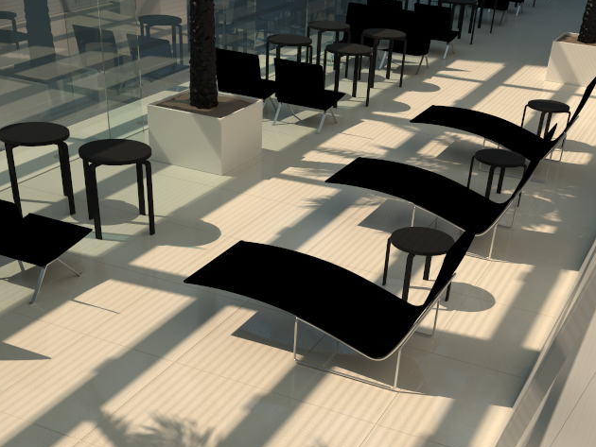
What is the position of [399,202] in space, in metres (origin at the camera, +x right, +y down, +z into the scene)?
(1.14, -0.22, 9.55)

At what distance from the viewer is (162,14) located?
1149 cm

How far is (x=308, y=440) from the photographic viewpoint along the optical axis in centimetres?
536

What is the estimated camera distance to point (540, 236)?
8.83m

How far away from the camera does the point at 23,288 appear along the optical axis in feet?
23.6

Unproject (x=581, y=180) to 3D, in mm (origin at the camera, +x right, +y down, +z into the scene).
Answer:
(3505, -517, 10578)

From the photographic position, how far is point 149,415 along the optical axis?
18.2 ft

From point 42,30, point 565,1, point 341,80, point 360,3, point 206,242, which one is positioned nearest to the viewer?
point 206,242

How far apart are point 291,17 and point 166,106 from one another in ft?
17.0

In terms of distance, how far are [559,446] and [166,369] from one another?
4.97m

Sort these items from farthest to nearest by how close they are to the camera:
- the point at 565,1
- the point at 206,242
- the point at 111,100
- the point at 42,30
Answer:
the point at 565,1
the point at 111,100
the point at 42,30
the point at 206,242

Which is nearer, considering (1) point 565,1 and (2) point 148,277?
(2) point 148,277

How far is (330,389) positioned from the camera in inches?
234

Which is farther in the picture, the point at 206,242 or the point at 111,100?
the point at 111,100

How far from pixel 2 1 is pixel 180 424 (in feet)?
17.6

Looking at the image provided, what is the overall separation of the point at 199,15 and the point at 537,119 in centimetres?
563

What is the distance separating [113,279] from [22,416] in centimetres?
214

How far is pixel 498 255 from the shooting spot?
8.33 meters

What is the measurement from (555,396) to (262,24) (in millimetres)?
12377

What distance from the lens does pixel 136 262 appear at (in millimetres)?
7791

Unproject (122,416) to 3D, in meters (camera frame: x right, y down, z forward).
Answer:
(-1.21, 1.29, 5.52)

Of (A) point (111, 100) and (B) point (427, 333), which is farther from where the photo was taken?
(A) point (111, 100)

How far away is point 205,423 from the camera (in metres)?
5.48
